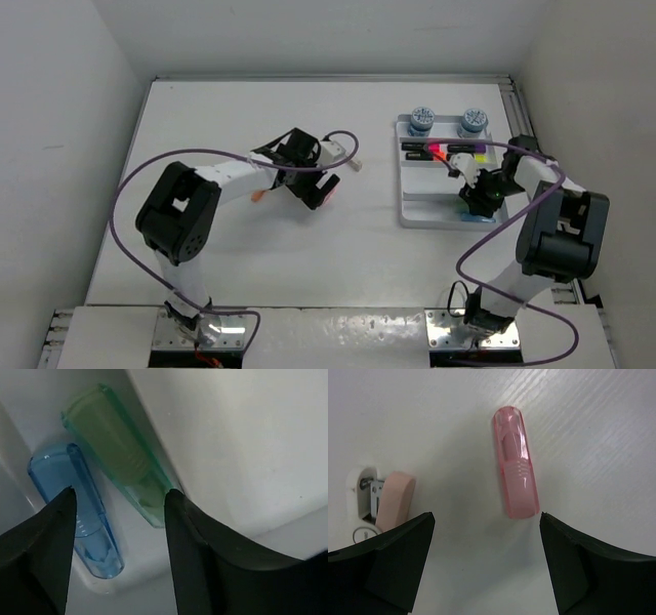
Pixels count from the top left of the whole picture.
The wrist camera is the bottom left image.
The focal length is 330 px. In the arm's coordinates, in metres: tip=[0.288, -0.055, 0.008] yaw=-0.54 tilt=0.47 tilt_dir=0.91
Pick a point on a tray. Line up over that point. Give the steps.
Tray: at (229, 371)
Going straight down, the gripper lands at: (118, 483)
Error right in the picture ≈ 0.053 m
Error up in the picture ≈ 0.052 m
Picture right, in the arm's axes = (cos(yaw), sin(yaw)) = (cos(-0.54), sin(-0.54)) = (0.858, -0.514)
Picture up, in the arm's axes = (-sin(yaw), cos(yaw)) = (0.514, 0.858)
Move = error right × picture right + error up × picture up = 0.053 × (0.858, -0.514) + 0.052 × (0.514, 0.858) = (0.072, 0.017) m
Goal = tip + move = (0.288, -0.055) + (0.072, 0.017) = (0.360, -0.038) m
Length of the move = √(0.072² + 0.017²) = 0.074 m
Lined up before the move (within 0.02 m)? 0.074 ≥ 0.02, so no
